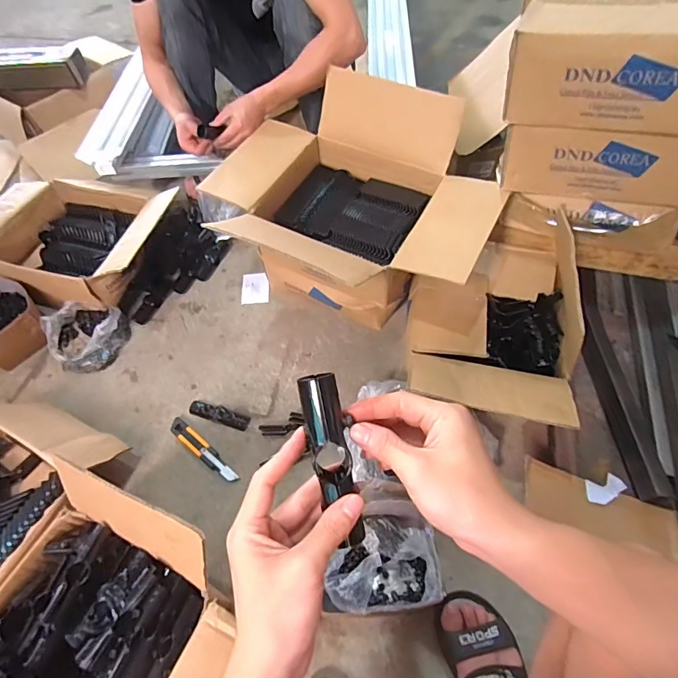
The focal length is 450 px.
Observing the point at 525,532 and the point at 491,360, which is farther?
the point at 491,360

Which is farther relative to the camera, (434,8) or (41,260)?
(434,8)

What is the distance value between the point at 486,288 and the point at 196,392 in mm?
645

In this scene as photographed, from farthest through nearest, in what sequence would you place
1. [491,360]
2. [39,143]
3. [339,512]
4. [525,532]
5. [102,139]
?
1. [39,143]
2. [102,139]
3. [491,360]
4. [339,512]
5. [525,532]

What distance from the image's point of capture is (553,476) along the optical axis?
75.5 cm

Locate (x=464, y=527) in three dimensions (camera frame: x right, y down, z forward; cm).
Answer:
(8.2, 12.3, 29.5)

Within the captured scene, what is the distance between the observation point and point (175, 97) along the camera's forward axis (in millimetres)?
1107

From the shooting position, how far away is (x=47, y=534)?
70.4 cm

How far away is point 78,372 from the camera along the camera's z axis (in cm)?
101.1

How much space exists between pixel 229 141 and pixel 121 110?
0.47 m

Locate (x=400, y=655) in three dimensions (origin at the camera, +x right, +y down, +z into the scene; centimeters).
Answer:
(9.5, 48.8, 69.7)

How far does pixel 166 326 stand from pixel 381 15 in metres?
1.18

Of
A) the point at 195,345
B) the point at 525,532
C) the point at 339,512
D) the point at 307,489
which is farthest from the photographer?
the point at 195,345

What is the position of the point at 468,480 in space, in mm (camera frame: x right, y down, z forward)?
(87, 95, 303)

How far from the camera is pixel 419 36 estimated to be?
69.36 inches

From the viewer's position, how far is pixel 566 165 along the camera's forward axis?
769 millimetres

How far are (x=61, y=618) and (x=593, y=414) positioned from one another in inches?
36.69

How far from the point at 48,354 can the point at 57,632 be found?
0.64 m

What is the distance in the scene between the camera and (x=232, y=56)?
1.14 metres

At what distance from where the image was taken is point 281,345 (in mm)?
1023

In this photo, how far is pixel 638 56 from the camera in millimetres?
600

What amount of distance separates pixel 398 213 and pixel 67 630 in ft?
2.91

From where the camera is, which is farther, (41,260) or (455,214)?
(41,260)
